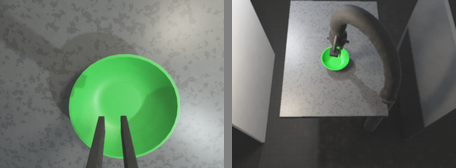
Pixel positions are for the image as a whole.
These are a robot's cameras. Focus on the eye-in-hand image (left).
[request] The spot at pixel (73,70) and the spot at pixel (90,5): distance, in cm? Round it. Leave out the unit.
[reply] 9
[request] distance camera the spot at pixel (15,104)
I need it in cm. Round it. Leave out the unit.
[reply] 20
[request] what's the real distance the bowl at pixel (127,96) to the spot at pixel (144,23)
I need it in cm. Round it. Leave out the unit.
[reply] 11
